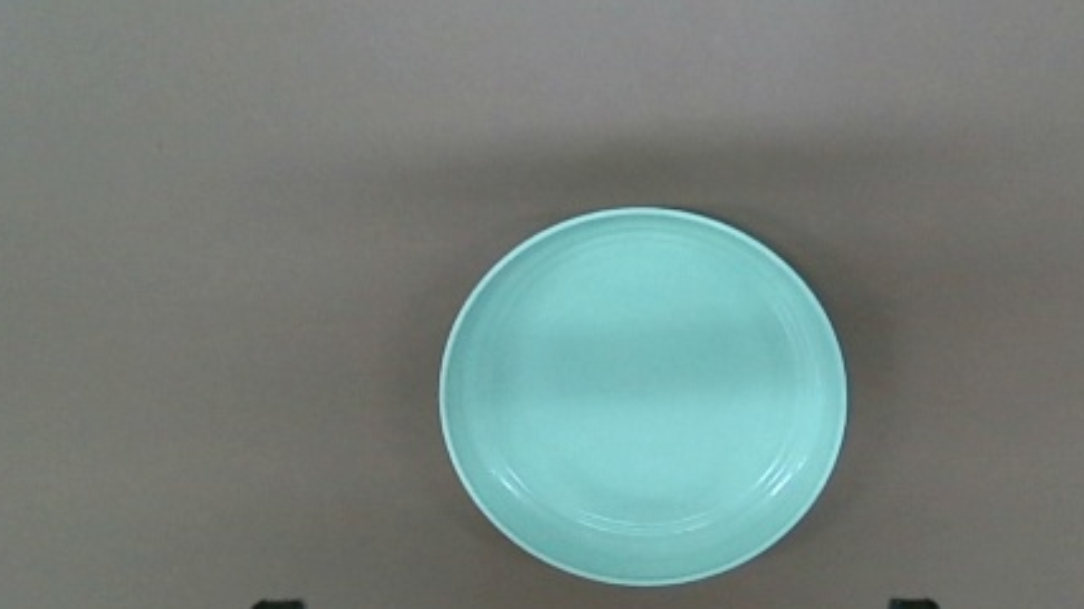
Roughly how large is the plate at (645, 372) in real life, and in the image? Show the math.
Actual span ≈ 19.6 cm
Edges: (440, 396), (845, 396)
Span in the image = 845 − 440 = 405 px
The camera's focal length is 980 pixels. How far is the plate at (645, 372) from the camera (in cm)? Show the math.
Distance = focal length × actual span / span in the image = 980 × 19.6 / 405 = 47.4 cm
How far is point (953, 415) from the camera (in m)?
0.502
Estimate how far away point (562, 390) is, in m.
0.493
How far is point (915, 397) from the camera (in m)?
0.499
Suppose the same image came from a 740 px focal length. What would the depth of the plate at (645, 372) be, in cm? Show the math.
Distance = focal length × actual span / span in the image = 740 × 19.6 / 405 = 35.8 cm
